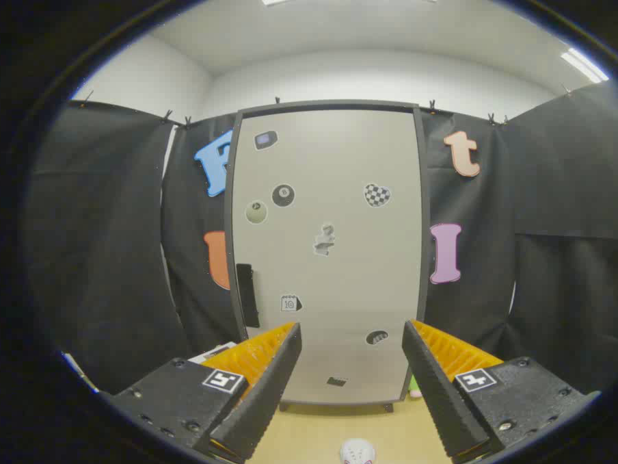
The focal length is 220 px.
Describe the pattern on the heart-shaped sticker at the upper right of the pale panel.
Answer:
black and white checkered
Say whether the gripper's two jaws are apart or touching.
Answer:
apart
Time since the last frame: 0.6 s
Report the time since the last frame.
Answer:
0.6 s
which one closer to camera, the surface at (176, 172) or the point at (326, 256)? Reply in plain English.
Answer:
The point at (326, 256), by the look of it.
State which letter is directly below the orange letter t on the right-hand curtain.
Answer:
The pink letter I is below the orange t.
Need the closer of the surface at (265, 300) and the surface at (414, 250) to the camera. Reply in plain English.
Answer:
Should be the surface at (414, 250).
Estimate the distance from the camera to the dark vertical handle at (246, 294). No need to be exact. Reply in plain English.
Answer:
Looks like 0.42 metres.
